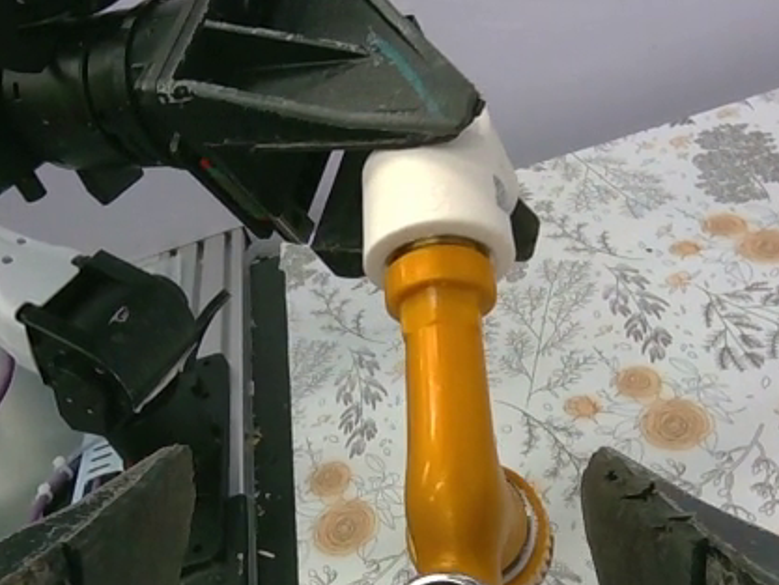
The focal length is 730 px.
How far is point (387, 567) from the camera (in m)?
0.403
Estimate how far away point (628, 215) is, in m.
0.585
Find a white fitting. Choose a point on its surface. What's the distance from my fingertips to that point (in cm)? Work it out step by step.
Where the fingertips would meet: pixel (386, 466), depth ≈ 14.9 cm
White fitting: pixel (456, 189), depth ≈ 16.8 cm
Forward = object depth - fingertip depth = 16.8 - 14.9 = 1.9 cm
Right of the fingertips ≈ 1.6 cm
Down from the fingertips ≈ -6.1 cm
Total distance = √(forward² + right² + down²) = √(1.9² + 1.6² + (-6.1)²) = 6.6 cm
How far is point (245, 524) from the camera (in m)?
0.455
